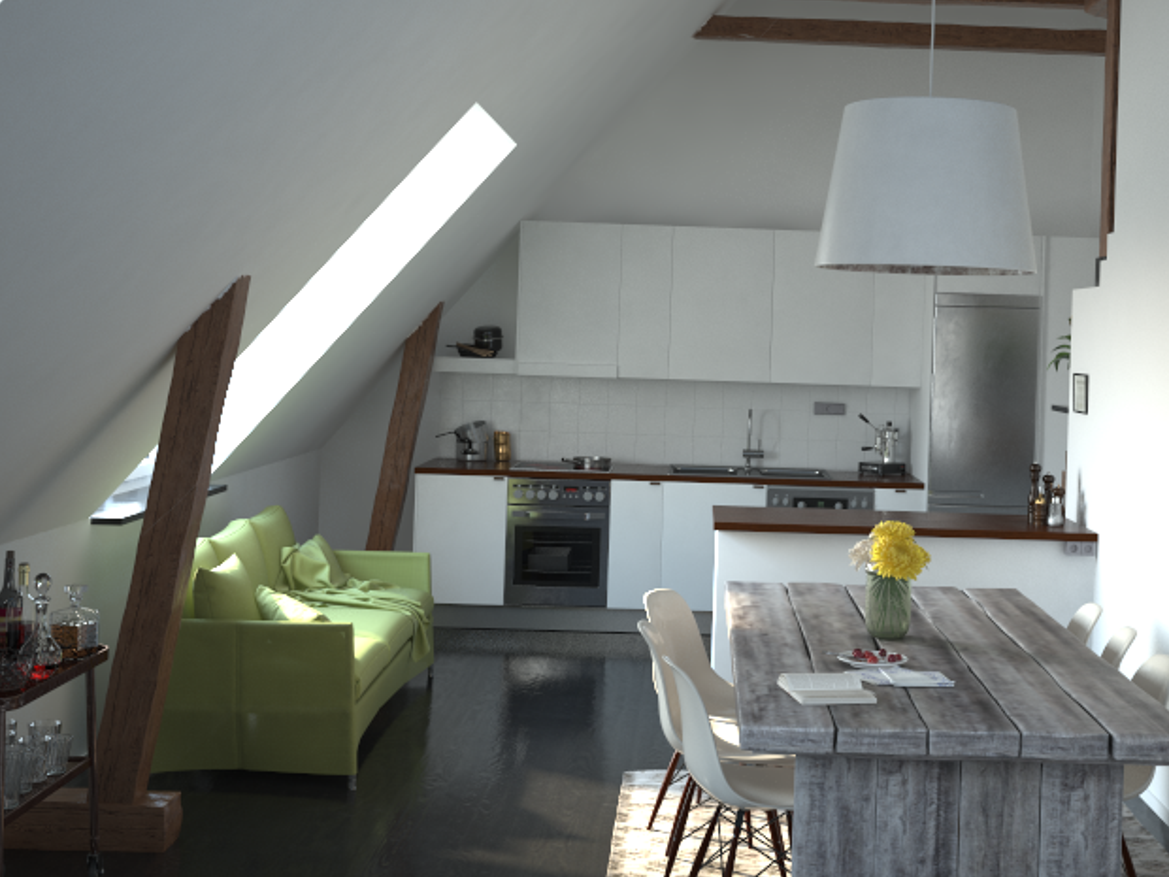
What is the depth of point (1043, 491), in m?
7.635
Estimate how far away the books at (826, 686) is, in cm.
443.1
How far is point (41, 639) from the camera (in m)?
4.578
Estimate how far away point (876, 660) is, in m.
4.829
